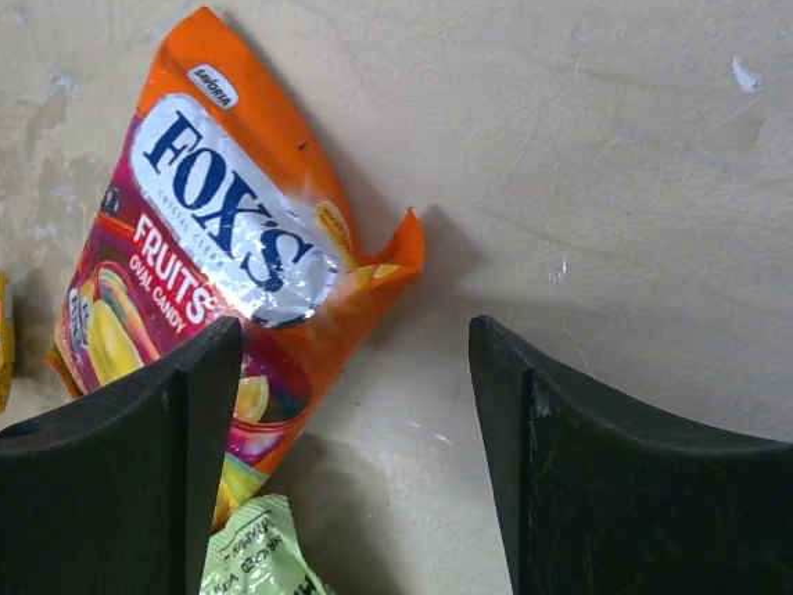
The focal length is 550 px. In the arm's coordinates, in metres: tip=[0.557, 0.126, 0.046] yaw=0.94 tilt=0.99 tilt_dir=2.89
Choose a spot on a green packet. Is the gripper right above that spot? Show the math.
Green packet: at (255, 556)
Where the gripper would land: (354, 327)
Gap right in the image: about -0.033 m
Gap up in the image: about -0.072 m
Image right, in the arm's axes = (cos(yaw), sin(yaw)) = (cos(0.94), sin(0.94)) = (0.590, 0.808)
Image up, in the arm's axes = (-sin(yaw), cos(yaw)) = (-0.808, 0.590)
Move = gap right * image right + gap up * image up = -0.033 * (0.590, 0.808) + (-0.072) * (-0.808, 0.590) = (0.039, -0.069) m
Target = tip + move = (0.557, 0.126) + (0.039, -0.069) = (0.596, 0.057) m
Length of the move = sqrt(0.039^2 + (-0.069)^2) = 0.079 m
Lined up (within 0.02 m)? 0.079 >= 0.02, so no
